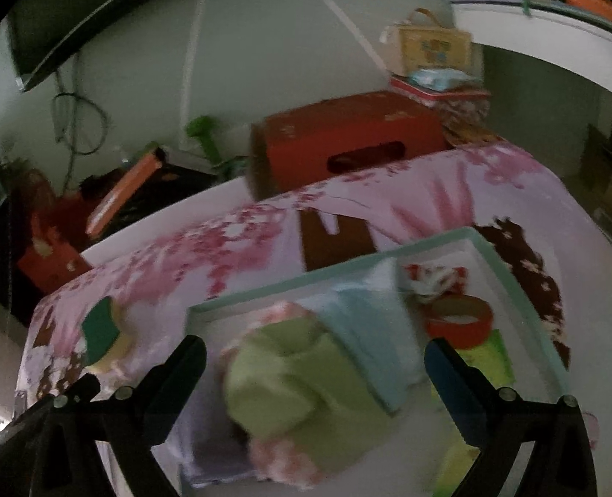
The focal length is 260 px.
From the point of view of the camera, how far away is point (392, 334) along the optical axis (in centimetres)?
15.2

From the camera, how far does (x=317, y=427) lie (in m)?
0.131

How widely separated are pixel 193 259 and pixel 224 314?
0.124m

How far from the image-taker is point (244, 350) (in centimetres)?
14.4

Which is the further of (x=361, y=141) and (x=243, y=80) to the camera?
(x=243, y=80)

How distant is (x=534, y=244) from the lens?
205 millimetres

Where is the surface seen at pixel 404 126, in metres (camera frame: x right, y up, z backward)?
(0.176, 0.223, -0.415)

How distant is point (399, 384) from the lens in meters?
0.152

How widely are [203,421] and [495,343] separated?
21.8 centimetres

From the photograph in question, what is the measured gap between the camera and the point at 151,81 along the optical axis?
473 millimetres

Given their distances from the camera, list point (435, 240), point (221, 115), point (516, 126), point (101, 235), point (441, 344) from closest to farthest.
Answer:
1. point (441, 344)
2. point (435, 240)
3. point (101, 235)
4. point (221, 115)
5. point (516, 126)

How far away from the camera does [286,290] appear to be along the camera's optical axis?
0.239 m

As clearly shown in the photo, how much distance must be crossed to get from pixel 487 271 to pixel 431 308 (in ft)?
0.256

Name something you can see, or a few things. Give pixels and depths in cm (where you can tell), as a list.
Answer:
- mint-rimmed tray (342, 276)
- yellow-green sponge (492, 357): 13.7 cm
- floral cloth (287, 463): 11.2 cm
- green cloth (300, 382): 12.9 cm
- grey cloth (210, 451)
- orange tape roll (460, 318): 16.3 cm

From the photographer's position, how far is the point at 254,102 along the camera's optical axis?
1.883 ft

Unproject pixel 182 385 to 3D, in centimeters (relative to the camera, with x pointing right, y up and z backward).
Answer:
(-4.4, -4.8, -7.7)

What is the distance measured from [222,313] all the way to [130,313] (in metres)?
0.169

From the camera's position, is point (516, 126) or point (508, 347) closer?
point (508, 347)
